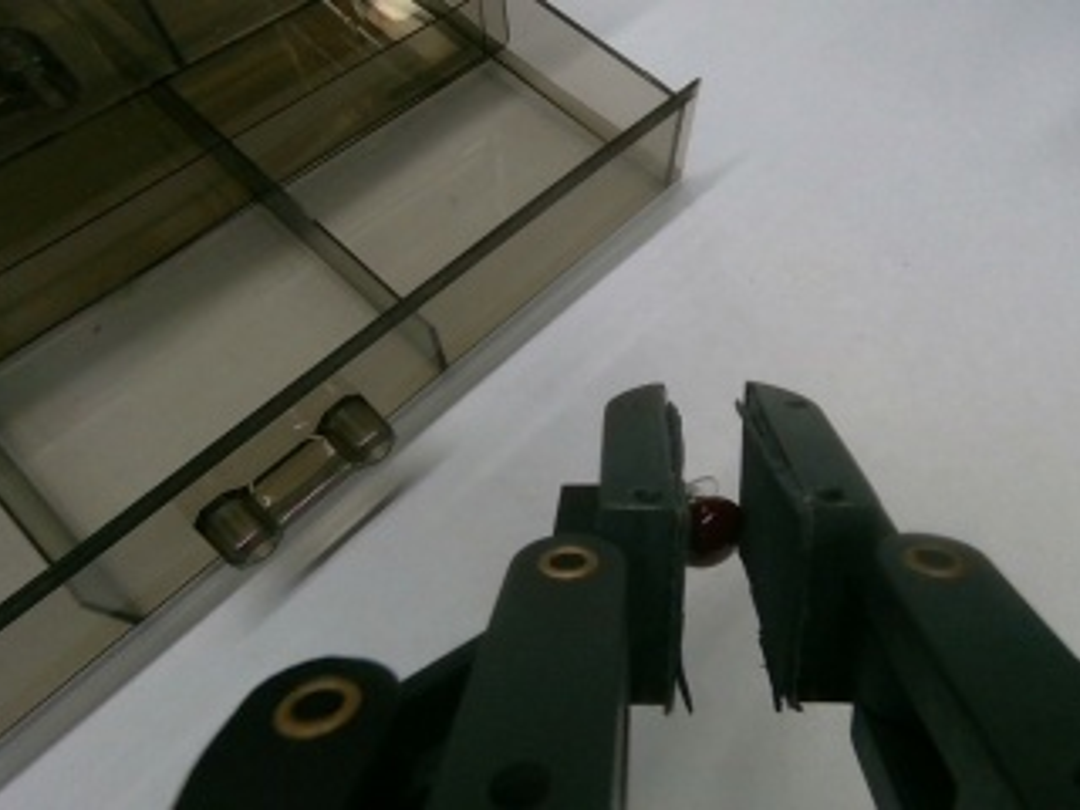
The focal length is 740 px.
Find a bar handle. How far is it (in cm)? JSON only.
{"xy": [291, 477], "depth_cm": 12.7}
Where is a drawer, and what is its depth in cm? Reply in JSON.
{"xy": [167, 318], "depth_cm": 15.8}
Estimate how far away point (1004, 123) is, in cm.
20.3
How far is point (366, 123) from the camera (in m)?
0.18
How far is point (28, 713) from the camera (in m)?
0.12
